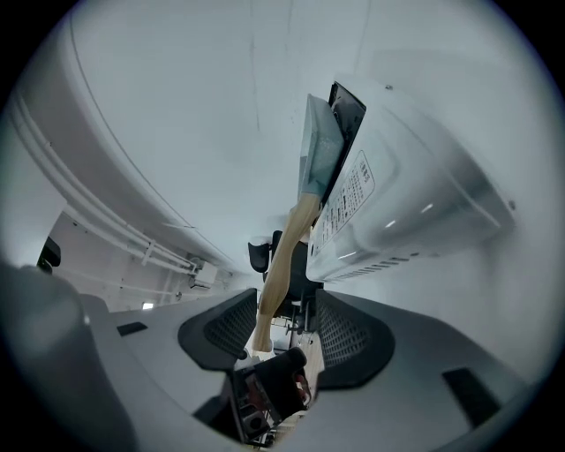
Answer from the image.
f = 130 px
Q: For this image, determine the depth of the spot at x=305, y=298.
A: 134.0 centimeters.
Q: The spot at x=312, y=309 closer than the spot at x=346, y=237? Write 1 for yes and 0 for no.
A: 0
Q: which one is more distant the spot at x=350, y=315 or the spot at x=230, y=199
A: The spot at x=230, y=199.
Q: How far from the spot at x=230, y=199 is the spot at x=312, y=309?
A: 113.2 centimeters.
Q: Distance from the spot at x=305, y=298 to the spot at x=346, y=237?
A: 149.6 centimeters.
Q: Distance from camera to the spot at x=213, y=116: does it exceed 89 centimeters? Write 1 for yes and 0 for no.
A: 0
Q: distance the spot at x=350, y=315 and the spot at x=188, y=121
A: 82.0 centimeters.
